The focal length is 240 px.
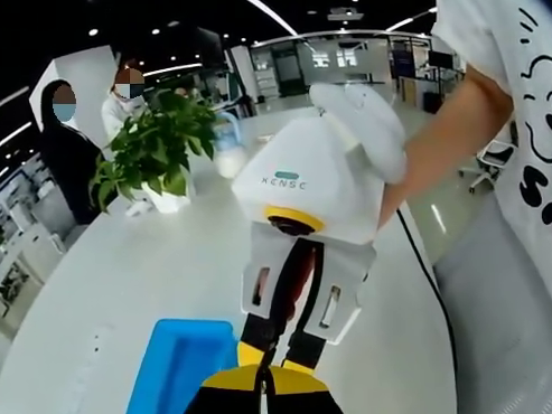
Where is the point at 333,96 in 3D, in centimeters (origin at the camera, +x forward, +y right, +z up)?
(11.6, 3.1, 6.1)

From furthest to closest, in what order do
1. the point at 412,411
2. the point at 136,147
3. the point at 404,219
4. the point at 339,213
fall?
1. the point at 136,147
2. the point at 404,219
3. the point at 412,411
4. the point at 339,213

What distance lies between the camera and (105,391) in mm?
227

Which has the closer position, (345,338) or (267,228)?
(267,228)

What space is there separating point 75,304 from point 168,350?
1.284ft

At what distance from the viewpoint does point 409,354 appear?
0.223m

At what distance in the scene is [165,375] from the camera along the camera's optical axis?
247 millimetres

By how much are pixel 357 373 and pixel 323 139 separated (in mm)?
268

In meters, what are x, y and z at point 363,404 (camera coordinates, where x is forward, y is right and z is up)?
(0.188, 0.107, -0.220)

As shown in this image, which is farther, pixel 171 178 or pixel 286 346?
pixel 171 178

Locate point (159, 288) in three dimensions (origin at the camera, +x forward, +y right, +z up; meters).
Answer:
(0.409, -0.232, -0.155)

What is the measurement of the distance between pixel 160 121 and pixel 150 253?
0.336 m

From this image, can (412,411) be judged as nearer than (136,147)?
Yes

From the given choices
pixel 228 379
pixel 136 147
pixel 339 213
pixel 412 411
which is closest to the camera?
pixel 228 379

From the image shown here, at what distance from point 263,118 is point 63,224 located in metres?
2.033

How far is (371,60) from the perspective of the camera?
4.112 metres

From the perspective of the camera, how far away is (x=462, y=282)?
0.253 metres

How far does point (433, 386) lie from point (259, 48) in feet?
17.791

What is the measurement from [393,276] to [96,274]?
0.702 m

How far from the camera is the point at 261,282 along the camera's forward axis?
165mm

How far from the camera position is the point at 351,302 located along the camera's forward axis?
13.8 cm

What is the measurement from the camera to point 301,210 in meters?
0.105

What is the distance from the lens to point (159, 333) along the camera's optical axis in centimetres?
27.5
